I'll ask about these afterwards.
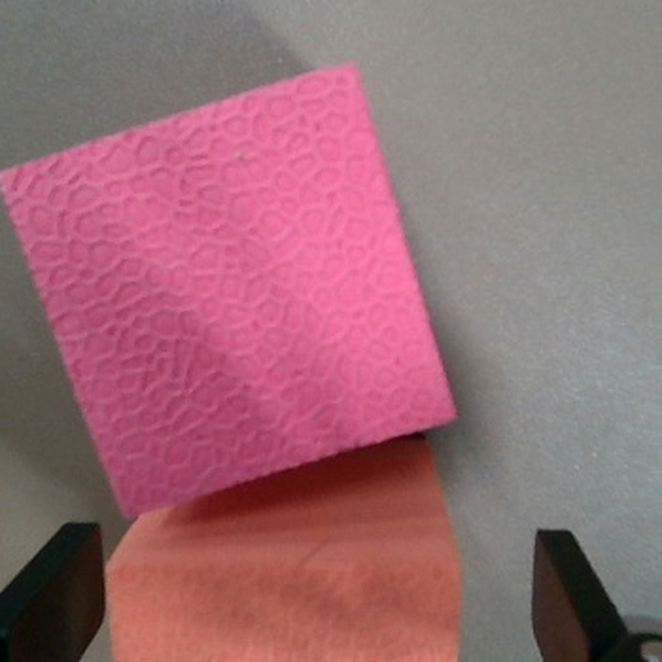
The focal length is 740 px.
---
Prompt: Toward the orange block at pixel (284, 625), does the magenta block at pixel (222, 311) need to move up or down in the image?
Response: Down.

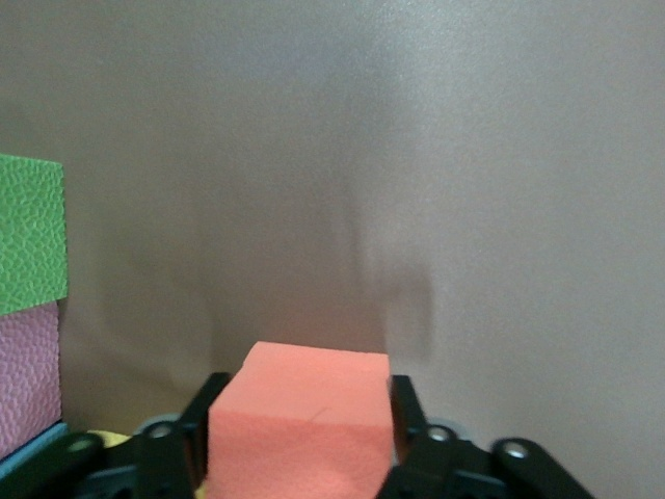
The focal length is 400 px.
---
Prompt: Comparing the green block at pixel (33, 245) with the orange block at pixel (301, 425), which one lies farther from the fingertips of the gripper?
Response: The green block.

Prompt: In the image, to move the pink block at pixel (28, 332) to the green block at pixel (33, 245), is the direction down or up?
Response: Up.

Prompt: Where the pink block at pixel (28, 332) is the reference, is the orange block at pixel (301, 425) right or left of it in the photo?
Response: Right.

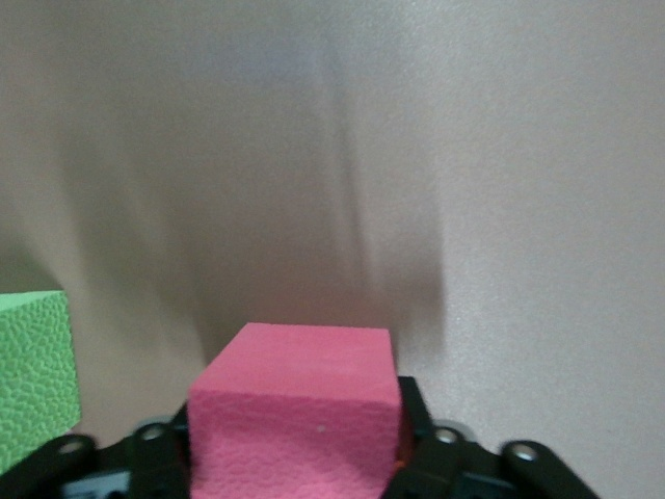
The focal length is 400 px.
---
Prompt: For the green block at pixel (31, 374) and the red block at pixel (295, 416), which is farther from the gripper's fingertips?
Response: The green block.

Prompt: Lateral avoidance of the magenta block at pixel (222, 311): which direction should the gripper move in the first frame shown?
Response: Right.

